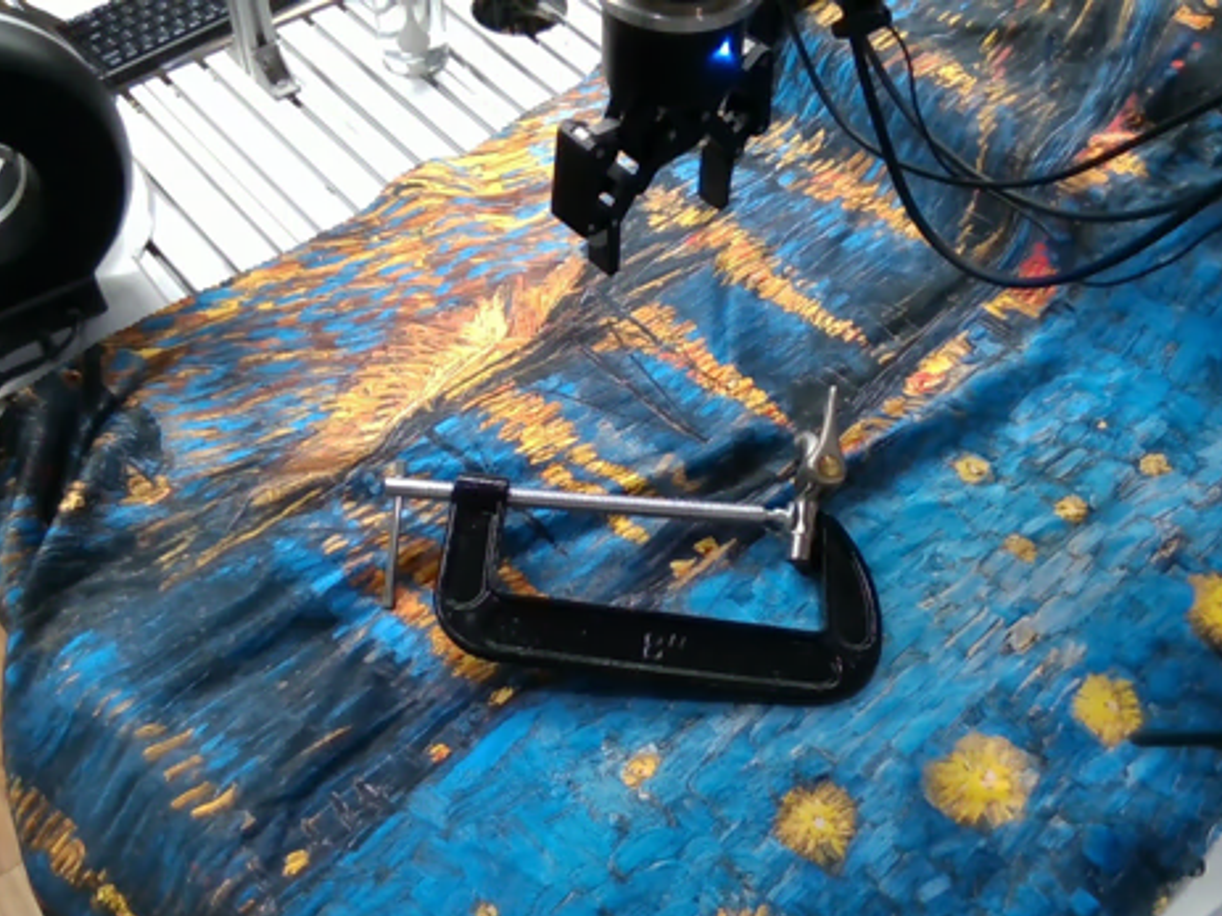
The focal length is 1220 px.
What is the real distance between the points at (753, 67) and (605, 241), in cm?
12.9
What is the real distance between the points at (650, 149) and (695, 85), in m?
0.050
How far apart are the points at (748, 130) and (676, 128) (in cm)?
8.5
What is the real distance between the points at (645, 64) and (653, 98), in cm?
1.9
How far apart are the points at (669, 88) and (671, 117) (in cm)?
4.0
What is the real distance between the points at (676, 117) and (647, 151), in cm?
2.6
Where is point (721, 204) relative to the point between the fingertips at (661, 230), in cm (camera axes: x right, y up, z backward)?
3.8, 1.8, -1.0
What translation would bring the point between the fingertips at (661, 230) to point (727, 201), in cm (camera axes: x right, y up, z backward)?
4.1, 2.0, -0.9
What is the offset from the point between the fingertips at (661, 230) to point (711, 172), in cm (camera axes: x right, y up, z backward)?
3.1, 3.6, -0.3
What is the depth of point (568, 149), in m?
0.652
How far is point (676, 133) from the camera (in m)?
0.667
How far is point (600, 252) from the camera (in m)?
0.709
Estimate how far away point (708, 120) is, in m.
0.679
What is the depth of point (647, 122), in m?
0.659
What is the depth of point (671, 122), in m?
0.664
